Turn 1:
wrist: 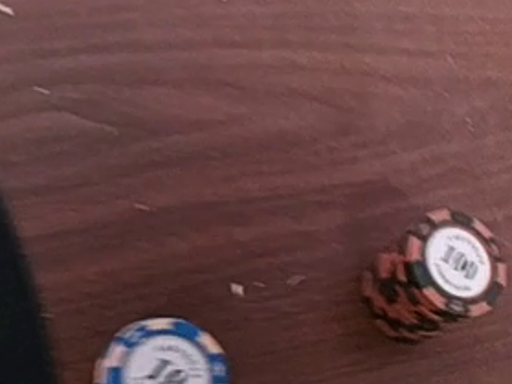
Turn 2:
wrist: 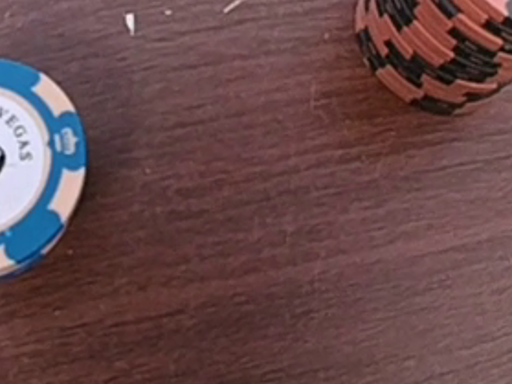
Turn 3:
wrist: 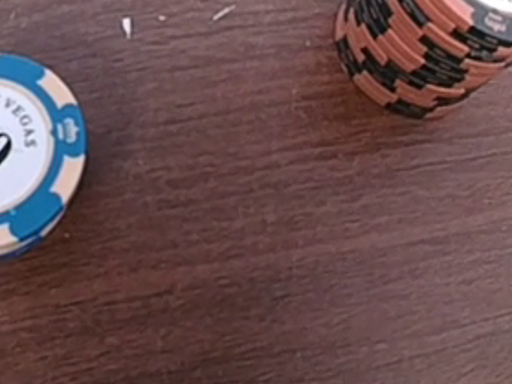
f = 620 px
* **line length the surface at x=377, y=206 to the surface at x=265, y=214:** 2.7 centimetres
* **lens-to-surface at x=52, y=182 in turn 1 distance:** 23.7 centimetres
